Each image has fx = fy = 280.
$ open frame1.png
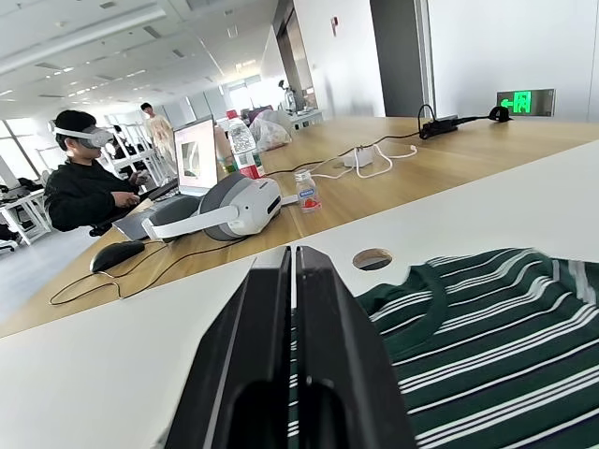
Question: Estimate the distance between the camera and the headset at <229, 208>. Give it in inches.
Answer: The depth is 18.7 inches.

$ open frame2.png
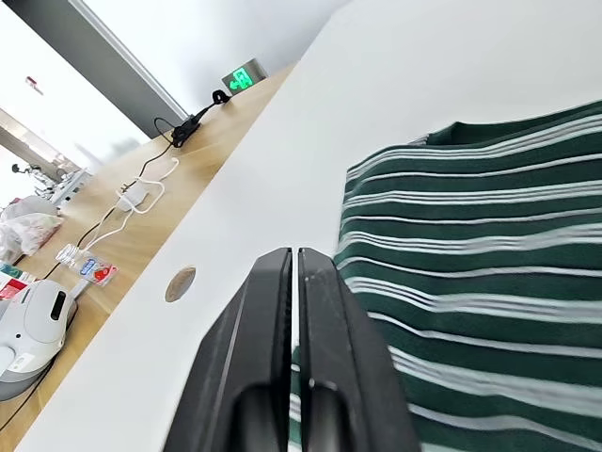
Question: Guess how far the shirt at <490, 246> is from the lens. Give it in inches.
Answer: 6.3 inches or so.

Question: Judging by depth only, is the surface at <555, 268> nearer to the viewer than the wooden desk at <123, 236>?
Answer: yes

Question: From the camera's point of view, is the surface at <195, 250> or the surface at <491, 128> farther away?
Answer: The surface at <195, 250> lies farther out.

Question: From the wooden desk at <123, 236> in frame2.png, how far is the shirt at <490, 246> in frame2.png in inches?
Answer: Close to 24.9 inches.

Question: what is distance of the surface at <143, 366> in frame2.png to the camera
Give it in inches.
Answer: I'd say 11.1 inches.

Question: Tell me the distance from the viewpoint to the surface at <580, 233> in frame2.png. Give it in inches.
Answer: Maybe 5.4 inches.

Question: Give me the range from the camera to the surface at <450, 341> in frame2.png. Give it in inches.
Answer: 5.5 inches from the camera.

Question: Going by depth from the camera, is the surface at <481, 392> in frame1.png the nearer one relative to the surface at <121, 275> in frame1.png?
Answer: yes

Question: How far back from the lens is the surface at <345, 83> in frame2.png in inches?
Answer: Estimated at 16.8 inches.

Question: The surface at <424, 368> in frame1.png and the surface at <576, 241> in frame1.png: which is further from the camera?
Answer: I think the surface at <576, 241> in frame1.png.

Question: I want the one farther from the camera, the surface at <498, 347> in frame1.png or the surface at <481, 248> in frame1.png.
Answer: The surface at <481, 248> in frame1.png, I'd say.

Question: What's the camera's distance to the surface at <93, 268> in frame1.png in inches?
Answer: The depth is 23.0 inches.

